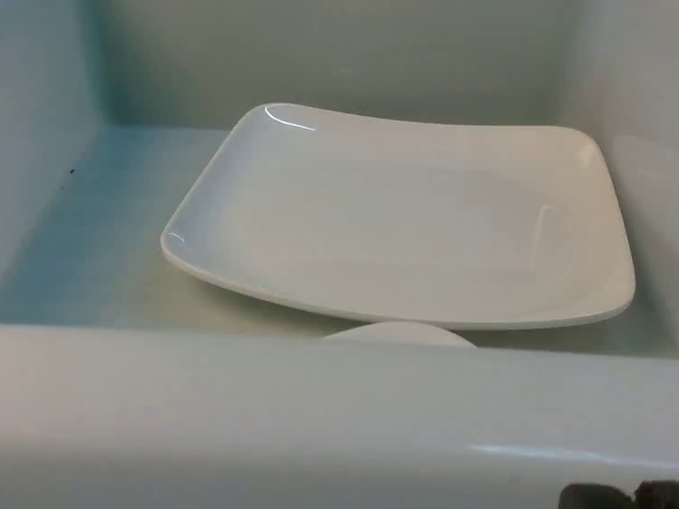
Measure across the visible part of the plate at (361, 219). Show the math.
Physical span ≈ 23.1 cm
Edge pixels: (182, 201), (625, 238)
Span in the image = √((625 − 182)² + (238 − 201)²) = 445 px
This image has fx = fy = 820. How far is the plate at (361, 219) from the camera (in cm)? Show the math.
Depth = focal length × physical span / span in the image = 820 × 23.1 / 445 = 42.6 cm
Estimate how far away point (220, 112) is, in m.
0.607
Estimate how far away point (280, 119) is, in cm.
54.7
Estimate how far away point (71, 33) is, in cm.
53.2
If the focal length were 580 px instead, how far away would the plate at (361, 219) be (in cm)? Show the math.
Depth = focal length × physical span / span in the image = 580 × 23.1 / 445 = 30.1 cm
